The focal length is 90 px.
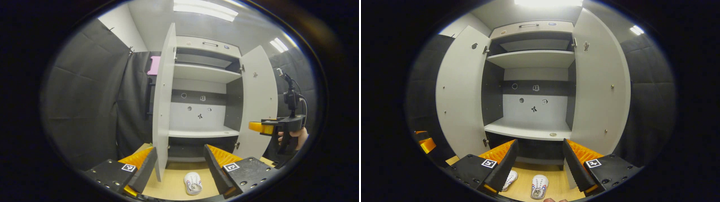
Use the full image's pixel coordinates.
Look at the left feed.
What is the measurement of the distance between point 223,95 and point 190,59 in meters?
0.46

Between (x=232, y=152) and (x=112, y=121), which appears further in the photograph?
(x=112, y=121)

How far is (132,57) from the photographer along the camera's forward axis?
0.83m

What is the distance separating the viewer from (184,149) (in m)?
0.61

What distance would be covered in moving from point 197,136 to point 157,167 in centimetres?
30.3

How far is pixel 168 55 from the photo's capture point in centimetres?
28.7

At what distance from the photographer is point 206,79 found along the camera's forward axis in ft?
2.34

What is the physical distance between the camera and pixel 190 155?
0.52 meters

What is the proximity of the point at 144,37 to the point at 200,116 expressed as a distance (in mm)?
2596

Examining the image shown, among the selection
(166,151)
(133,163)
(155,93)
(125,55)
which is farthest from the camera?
(125,55)

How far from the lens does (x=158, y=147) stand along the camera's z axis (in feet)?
0.73

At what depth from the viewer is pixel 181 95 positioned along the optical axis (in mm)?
736

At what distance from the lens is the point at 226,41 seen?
543mm

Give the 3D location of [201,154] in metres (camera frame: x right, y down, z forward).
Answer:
(0.158, 0.433, 0.534)

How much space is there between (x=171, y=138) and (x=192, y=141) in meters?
0.18

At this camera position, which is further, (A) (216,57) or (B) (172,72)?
(A) (216,57)

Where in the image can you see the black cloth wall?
(84, 98)

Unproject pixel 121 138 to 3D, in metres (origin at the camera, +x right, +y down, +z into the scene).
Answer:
(-0.598, 0.436, 0.710)
